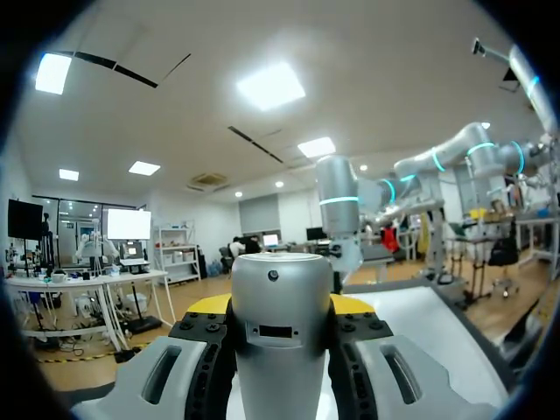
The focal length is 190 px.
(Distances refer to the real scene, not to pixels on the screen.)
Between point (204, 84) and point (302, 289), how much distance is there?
2.213 m

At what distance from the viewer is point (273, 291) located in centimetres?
7.2

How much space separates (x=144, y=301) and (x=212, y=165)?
2874 millimetres

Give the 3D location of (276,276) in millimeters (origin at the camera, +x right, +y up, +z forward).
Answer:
(-3, -24, 73)

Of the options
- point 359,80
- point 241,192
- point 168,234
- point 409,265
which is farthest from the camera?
point 241,192

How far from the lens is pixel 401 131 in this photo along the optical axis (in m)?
2.646

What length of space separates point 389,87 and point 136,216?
3.521 metres

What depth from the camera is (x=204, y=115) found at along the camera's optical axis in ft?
6.589

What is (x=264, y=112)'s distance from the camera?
2.183 m

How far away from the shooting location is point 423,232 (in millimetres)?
3438

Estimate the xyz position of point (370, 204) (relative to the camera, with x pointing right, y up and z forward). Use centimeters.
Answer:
(24.1, 3.4, 48.0)

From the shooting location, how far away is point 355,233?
429 millimetres

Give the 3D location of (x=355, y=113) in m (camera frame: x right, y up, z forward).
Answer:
(1.045, 1.516, 2.275)

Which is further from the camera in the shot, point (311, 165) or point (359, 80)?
point (311, 165)

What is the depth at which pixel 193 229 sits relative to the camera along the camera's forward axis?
4846 mm

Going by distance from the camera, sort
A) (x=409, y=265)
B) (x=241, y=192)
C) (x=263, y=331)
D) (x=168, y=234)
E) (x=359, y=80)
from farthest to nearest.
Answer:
(x=241, y=192) → (x=168, y=234) → (x=409, y=265) → (x=359, y=80) → (x=263, y=331)

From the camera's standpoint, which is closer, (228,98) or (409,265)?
(228,98)

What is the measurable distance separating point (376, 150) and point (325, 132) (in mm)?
1471

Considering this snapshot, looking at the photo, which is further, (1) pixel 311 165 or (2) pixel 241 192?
(2) pixel 241 192

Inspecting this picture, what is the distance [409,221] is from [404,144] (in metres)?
2.197

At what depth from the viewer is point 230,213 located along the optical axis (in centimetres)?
594.2

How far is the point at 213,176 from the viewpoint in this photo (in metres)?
4.103

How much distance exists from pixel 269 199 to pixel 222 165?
219.1 centimetres
